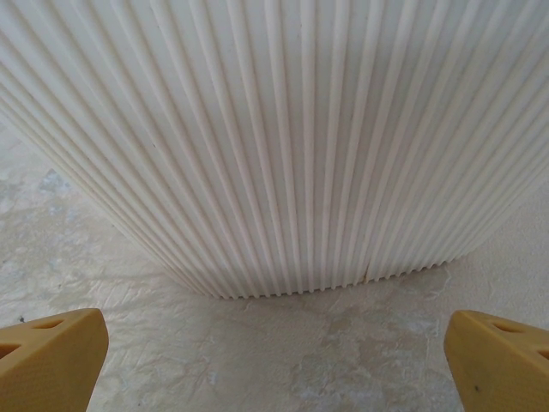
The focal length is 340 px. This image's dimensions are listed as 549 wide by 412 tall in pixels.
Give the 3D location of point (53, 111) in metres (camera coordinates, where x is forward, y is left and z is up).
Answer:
(0.074, 0.048, 0.020)

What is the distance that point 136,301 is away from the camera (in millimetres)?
170

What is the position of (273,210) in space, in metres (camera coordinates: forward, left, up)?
(0.103, 0.000, -0.002)

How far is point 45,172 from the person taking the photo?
23.4 cm

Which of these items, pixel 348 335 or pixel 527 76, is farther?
pixel 348 335

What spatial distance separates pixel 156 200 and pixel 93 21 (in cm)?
5.0

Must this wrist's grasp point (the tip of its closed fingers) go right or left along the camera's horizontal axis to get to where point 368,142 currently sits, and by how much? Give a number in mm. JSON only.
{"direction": "right", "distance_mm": 23}

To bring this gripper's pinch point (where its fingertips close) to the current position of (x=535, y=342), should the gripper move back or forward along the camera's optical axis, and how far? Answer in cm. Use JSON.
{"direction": "back", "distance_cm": 2.2}

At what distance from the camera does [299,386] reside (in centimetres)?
13.9

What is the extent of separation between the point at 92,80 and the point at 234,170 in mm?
37

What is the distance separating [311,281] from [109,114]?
0.356 feet

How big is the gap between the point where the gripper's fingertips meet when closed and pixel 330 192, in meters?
0.04

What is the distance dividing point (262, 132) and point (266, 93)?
0.01m

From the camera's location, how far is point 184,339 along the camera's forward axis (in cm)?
15.6

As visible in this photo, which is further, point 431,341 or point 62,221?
point 62,221

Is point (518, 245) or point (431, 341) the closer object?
point (431, 341)

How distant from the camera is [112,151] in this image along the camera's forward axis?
8.2cm

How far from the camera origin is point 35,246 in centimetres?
19.7

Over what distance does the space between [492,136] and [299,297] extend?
0.11 m

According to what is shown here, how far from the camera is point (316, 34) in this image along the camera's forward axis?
60 mm

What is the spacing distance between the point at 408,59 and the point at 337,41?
0.051ft

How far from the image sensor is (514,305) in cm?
15.0

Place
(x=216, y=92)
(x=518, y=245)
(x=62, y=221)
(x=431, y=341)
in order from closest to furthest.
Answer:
(x=216, y=92) → (x=431, y=341) → (x=518, y=245) → (x=62, y=221)

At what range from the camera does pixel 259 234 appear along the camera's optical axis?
0.11 meters

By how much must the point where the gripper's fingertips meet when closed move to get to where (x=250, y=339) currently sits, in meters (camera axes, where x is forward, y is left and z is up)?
(0.059, 0.010, -0.028)

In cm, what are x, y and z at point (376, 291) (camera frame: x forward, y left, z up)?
(16.0, -4.9, -4.1)

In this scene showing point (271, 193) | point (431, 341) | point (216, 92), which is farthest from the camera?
point (431, 341)
